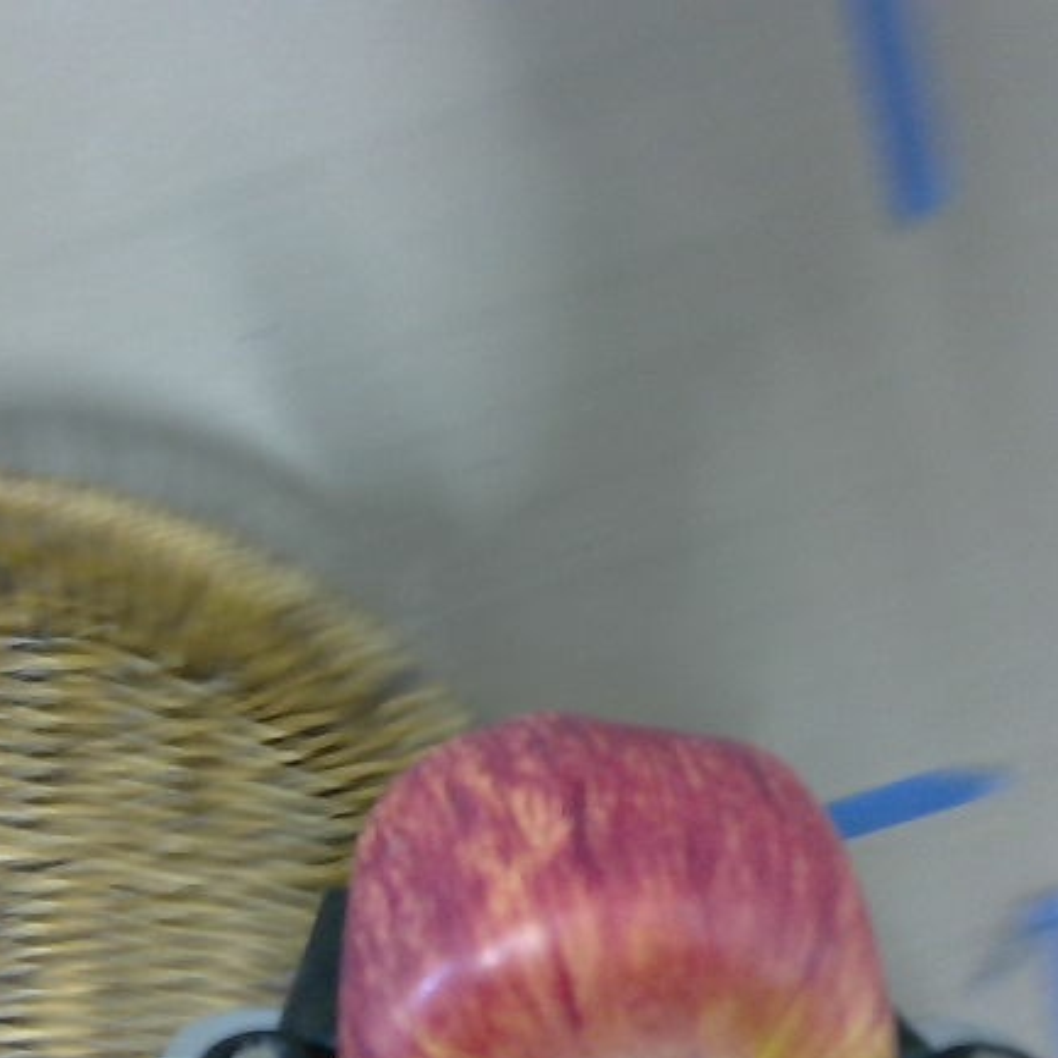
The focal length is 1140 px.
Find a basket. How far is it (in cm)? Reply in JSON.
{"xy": [28, 758], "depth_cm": 25.0}
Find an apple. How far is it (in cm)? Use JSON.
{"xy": [614, 963], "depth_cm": 10.3}
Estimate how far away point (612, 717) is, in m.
0.257
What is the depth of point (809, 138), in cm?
23.2
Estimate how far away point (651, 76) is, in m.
0.229
